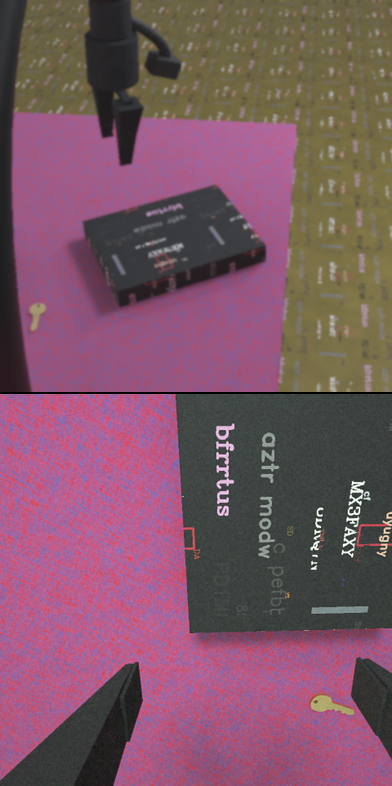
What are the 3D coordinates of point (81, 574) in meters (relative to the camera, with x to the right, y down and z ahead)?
(-0.087, -0.011, 0.247)

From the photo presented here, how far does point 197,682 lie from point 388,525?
0.20 metres

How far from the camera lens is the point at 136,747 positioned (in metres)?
0.32

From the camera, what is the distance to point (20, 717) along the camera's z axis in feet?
1.00

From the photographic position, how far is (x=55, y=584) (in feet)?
0.82

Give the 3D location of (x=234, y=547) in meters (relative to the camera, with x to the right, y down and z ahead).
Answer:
(0.025, -0.027, 0.203)

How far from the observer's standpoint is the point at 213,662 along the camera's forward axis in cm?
27.4

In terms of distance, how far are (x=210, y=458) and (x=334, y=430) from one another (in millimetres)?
72

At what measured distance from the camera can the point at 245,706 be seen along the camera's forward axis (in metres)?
0.29

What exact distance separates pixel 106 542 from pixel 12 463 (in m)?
0.08

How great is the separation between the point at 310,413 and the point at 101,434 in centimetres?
12.9

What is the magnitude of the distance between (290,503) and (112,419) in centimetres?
12.4

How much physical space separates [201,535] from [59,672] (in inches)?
7.14

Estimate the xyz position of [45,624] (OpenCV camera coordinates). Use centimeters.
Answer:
(-12.1, 2.8, 26.5)

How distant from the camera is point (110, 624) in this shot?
0.26 m

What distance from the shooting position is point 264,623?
0.22 metres

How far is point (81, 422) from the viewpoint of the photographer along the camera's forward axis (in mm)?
206

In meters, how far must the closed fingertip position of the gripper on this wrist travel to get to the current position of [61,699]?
0.25

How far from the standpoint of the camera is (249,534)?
20.0 centimetres
